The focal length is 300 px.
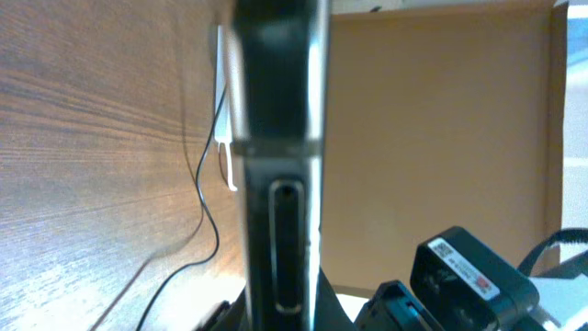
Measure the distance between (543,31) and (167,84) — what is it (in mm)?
967

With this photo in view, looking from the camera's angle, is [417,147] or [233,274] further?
[417,147]

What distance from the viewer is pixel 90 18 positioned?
26.4 cm

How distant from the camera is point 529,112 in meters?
0.805

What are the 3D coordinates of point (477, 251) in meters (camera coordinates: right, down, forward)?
(0.078, 0.037, 0.127)

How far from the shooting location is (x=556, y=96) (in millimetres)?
776

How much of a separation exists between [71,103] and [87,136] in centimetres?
3.1

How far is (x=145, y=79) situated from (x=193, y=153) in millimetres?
138

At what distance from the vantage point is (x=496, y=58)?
820 millimetres

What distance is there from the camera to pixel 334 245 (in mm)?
910

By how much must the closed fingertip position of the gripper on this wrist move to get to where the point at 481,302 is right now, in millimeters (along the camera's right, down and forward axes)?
(74, 19, 20)

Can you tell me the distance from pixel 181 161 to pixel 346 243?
628 mm

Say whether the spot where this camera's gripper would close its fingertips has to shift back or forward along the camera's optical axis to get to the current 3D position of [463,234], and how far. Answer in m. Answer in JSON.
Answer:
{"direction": "forward", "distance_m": 0.037}

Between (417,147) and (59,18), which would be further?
(417,147)

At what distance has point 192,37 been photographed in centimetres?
44.0

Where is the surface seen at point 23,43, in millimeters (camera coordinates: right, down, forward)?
(-193, -87, 211)

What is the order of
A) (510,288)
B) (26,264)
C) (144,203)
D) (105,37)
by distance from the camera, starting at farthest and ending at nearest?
1. (144,203)
2. (105,37)
3. (26,264)
4. (510,288)

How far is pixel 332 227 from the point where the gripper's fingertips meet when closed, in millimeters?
837

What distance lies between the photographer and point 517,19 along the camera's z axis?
809 millimetres

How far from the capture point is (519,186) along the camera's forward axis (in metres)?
0.812

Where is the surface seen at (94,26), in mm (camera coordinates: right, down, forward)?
(-182, -127, 268)

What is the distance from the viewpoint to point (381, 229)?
0.890 metres

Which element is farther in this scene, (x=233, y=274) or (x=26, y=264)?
(x=233, y=274)

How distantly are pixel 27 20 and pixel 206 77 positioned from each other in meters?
0.281

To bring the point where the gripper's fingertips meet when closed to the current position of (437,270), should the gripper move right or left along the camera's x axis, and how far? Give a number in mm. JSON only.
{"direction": "right", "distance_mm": 65}

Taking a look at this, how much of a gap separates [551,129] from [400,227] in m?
0.475

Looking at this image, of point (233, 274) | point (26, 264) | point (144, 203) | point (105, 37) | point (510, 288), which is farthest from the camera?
point (233, 274)
